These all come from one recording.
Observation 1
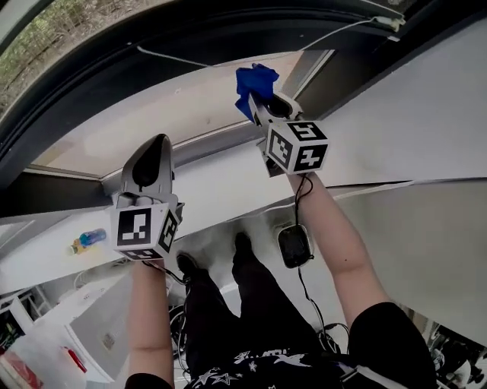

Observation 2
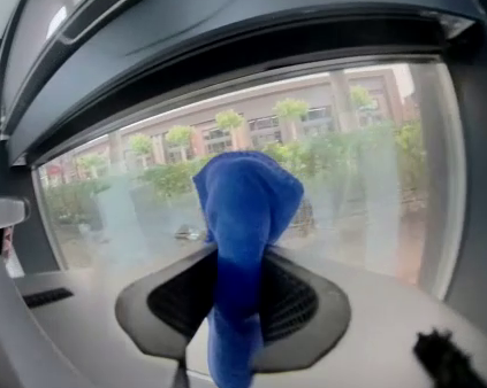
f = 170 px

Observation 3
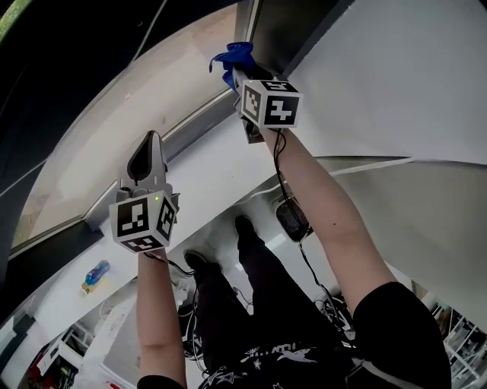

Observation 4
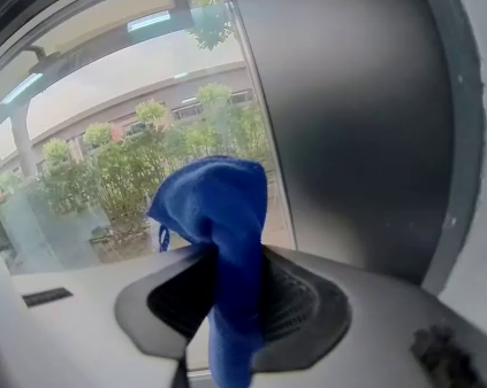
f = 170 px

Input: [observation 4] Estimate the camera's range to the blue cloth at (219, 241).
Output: 9.4 centimetres
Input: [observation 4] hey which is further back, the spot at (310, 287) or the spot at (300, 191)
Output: the spot at (300, 191)
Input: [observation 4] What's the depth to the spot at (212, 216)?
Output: 9.6 centimetres
